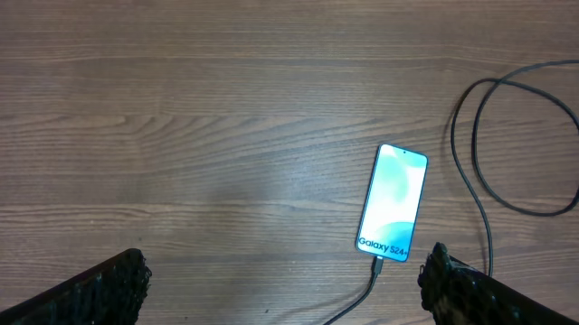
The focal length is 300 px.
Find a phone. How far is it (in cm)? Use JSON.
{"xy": [396, 181], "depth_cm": 42.2}
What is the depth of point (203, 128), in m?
0.417
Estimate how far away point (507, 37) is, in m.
0.482
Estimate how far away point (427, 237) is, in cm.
42.2
